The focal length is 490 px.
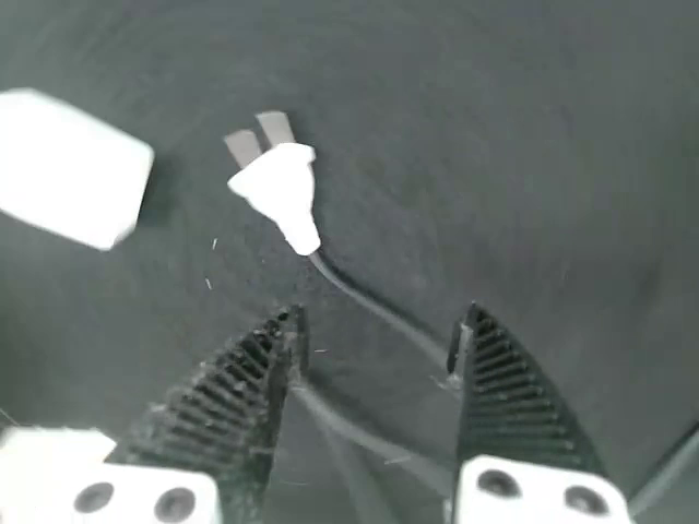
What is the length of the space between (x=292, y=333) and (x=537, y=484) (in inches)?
2.43

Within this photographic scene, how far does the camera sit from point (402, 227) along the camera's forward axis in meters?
0.19

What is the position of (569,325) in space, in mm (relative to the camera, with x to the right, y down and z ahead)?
(93, 29, 205)

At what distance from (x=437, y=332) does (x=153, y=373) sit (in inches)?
5.10

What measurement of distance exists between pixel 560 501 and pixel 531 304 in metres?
0.14

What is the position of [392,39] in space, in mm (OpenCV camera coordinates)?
(15, -67, 155)

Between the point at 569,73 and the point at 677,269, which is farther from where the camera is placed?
the point at 677,269

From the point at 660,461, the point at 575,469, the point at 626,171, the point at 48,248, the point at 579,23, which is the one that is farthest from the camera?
the point at 660,461

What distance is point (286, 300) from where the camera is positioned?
0.672ft

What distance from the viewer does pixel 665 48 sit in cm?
15.3

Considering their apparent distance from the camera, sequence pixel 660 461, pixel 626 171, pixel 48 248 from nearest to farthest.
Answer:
pixel 626 171 → pixel 48 248 → pixel 660 461

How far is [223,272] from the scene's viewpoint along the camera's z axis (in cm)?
19.9

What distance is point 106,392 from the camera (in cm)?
23.5

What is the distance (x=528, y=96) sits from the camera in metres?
0.16

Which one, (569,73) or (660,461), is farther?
(660,461)

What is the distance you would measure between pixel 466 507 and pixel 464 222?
12.5 centimetres

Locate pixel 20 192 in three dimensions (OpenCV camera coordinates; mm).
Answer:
(-118, -23, 182)

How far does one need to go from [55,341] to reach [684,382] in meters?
0.28

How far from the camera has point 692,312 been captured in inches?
7.84

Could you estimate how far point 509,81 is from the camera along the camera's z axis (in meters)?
0.16

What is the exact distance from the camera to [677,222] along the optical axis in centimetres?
18.0

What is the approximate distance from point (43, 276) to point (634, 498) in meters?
0.30
